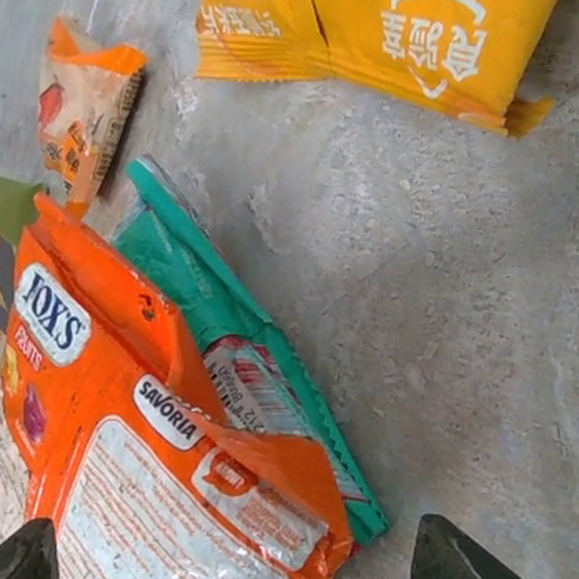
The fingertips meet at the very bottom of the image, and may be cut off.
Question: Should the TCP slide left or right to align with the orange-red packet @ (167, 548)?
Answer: Left

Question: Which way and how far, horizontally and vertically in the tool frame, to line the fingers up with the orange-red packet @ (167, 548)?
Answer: 13 mm left, then 26 mm down

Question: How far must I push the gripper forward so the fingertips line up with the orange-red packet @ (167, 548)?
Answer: Approx. 26 mm

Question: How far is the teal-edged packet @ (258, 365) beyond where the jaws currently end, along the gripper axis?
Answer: Approx. 61 mm

